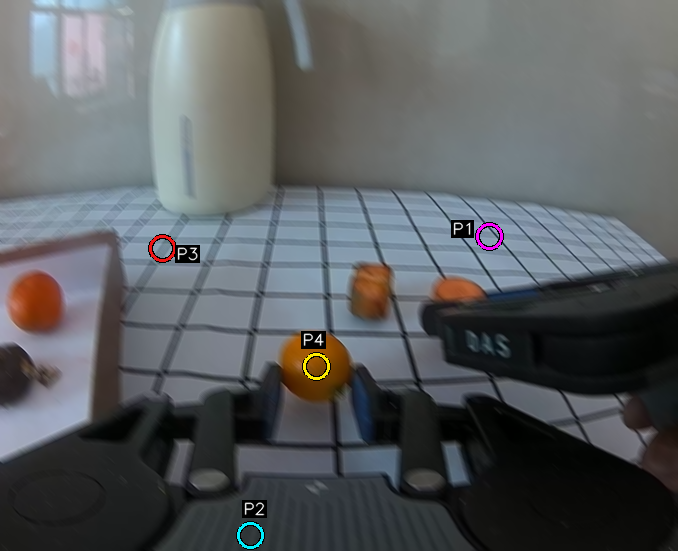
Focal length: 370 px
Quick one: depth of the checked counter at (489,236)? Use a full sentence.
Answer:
Seen from the camera, the checked counter at (489,236) lies at a depth of 372 mm.
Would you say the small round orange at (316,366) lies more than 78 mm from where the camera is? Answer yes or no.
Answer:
yes
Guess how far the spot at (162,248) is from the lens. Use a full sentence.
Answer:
The scene depth at the spot at (162,248) is 300 mm.
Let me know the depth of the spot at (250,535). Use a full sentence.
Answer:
Measured from the camera, the spot at (250,535) is 45 mm away.
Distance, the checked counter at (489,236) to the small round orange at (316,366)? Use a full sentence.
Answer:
distance from the checked counter at (489,236) to the small round orange at (316,366) is roughly 298 mm
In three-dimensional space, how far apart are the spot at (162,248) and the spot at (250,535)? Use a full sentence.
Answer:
Measured point to point, the spot at (162,248) and the spot at (250,535) are 299 mm apart.
